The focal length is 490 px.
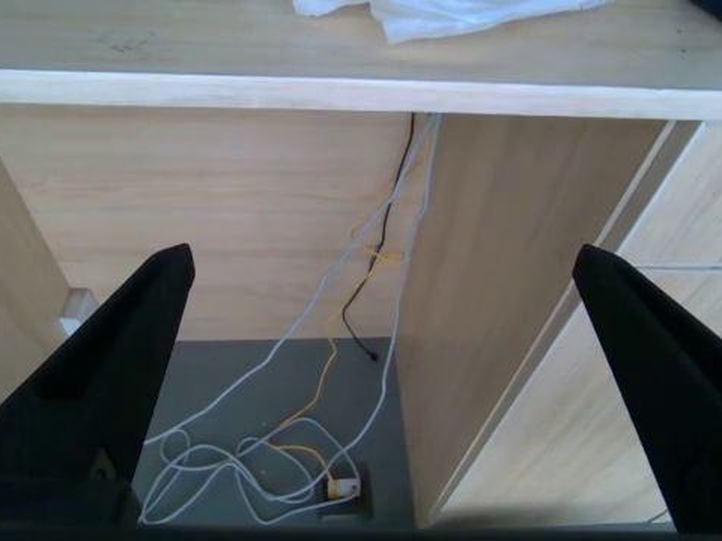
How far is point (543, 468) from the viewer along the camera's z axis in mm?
720

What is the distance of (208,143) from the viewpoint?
0.86m

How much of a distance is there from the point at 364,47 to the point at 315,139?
59.6 cm

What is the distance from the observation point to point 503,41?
30.1cm

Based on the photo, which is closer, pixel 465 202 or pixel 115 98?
pixel 115 98

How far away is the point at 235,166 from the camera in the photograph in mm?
900

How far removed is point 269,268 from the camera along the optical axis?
1.09 meters

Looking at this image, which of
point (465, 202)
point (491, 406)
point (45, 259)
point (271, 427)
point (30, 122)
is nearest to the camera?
point (491, 406)

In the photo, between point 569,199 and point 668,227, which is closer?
point 668,227

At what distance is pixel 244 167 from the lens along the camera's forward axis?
0.90 metres

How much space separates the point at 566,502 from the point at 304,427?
0.56 metres

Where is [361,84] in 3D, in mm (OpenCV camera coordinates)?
(1, -92, 254)

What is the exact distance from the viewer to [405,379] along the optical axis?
1151 mm

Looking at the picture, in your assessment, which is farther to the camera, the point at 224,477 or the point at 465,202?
the point at 224,477

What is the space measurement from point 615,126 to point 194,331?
42.46 inches

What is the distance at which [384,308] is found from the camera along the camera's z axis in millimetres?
1210

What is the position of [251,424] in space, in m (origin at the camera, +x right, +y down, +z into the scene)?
(-0.245, 0.351, 1.142)

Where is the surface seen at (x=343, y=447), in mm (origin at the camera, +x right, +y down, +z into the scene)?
(-35, 394, 1119)

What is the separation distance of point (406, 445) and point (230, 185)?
67.8cm

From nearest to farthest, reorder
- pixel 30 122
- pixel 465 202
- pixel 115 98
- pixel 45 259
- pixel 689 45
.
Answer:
pixel 115 98 → pixel 689 45 → pixel 465 202 → pixel 30 122 → pixel 45 259

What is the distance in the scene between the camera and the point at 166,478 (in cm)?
106.2

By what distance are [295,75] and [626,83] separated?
0.18 meters

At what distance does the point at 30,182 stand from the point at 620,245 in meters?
0.95
